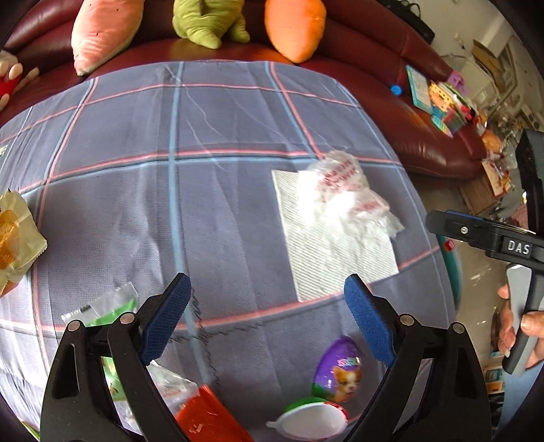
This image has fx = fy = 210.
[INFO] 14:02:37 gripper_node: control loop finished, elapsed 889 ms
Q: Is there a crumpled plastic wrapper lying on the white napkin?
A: Yes, there is.
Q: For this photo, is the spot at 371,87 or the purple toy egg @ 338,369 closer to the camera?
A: the purple toy egg @ 338,369
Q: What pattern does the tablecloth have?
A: It has a check pattern of pink and pale blue lines on a grey-blue background.
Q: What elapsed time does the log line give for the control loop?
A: 889 ms
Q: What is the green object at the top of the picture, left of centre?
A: It looks like a green stuffed toy sitting on the sofa.
